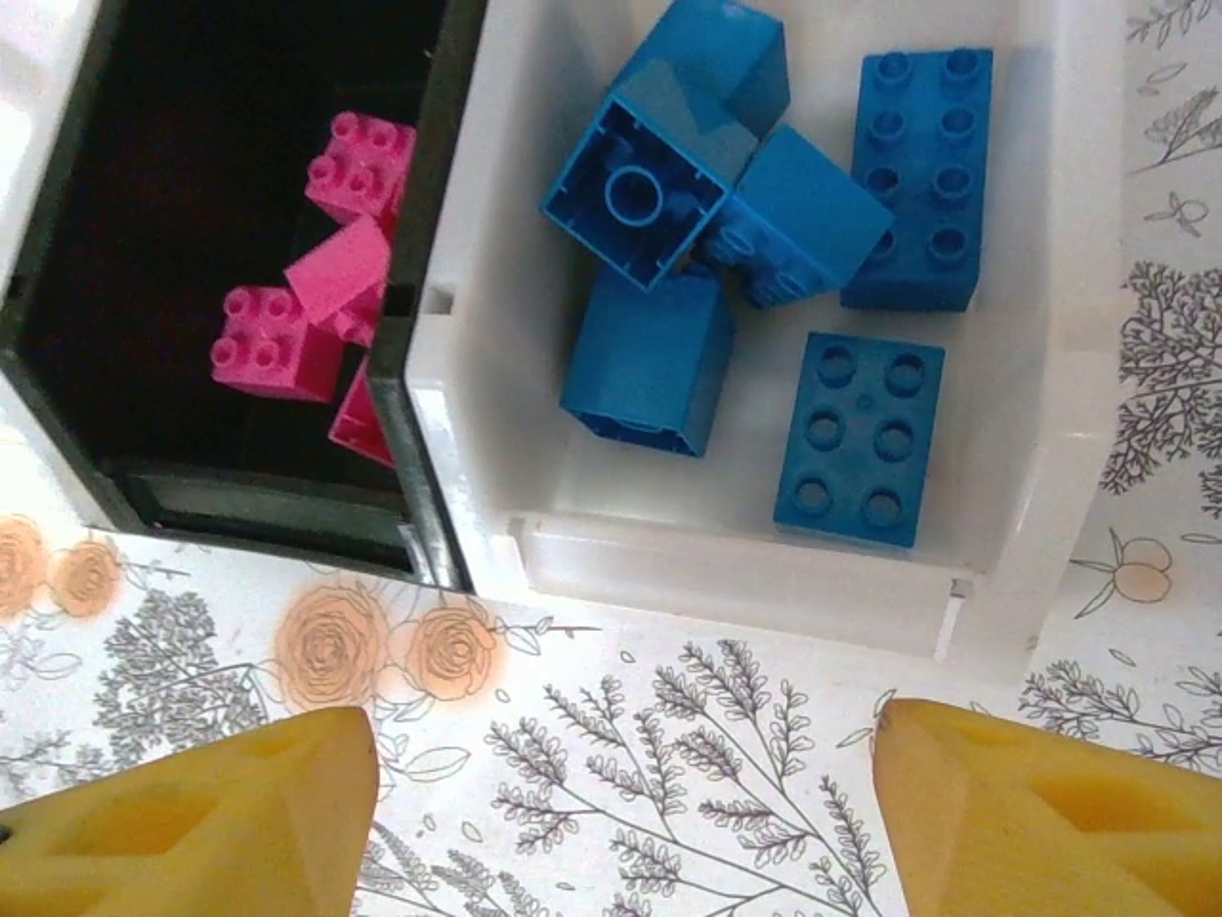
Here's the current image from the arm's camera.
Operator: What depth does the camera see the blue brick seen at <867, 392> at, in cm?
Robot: 17.4 centimeters
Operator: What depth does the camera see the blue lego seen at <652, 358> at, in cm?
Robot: 17.8 centimeters
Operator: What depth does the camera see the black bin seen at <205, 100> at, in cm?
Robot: 22.0 centimeters
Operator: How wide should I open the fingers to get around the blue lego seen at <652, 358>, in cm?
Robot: 3.8 centimeters
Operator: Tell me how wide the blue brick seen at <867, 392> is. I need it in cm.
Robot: 3.1 centimeters
